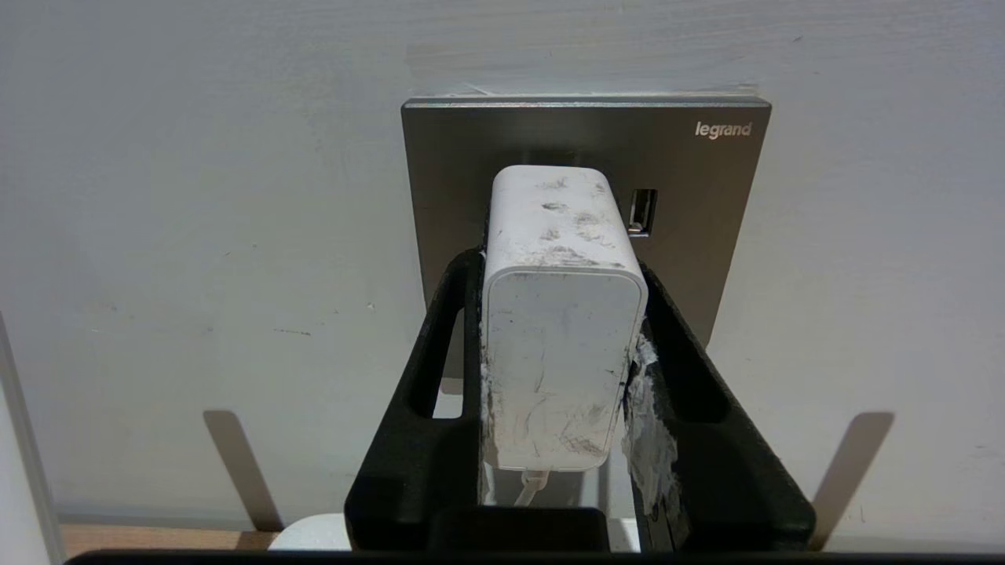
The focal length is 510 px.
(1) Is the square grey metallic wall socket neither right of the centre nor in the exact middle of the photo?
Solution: No
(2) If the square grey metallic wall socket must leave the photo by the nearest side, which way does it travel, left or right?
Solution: Right
